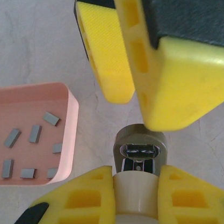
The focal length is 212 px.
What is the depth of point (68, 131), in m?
0.27
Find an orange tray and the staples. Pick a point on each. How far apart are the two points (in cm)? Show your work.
Orange tray: at (71, 125), depth ≈ 27.5 cm
Staples: at (12, 138), depth ≈ 30.6 cm
Gap in the image plane ≈ 9.8 cm
Depth gap = 30.6 − 27.5 = 3.1 cm
Distance = √(gap in the image plane² + depth gap²) = √(9.8² + 3.1²) = 10.3 cm
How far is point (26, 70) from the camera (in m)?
0.36
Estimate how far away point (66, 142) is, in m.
0.26
